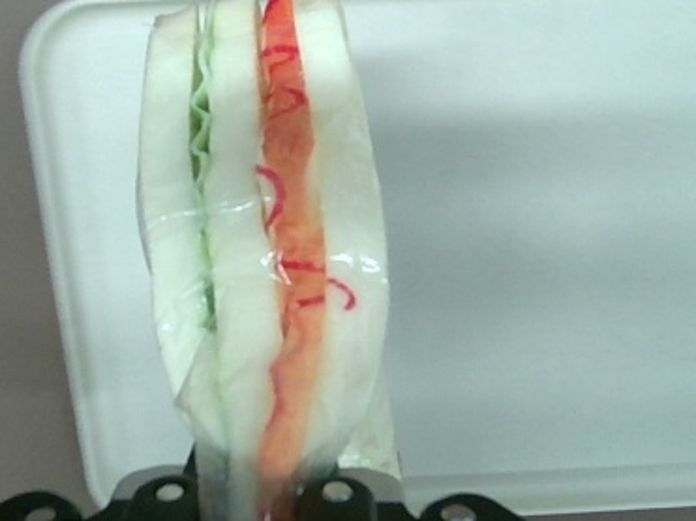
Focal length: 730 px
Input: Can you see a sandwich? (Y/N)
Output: Y
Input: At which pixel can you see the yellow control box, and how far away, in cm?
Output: no yellow control box in this image
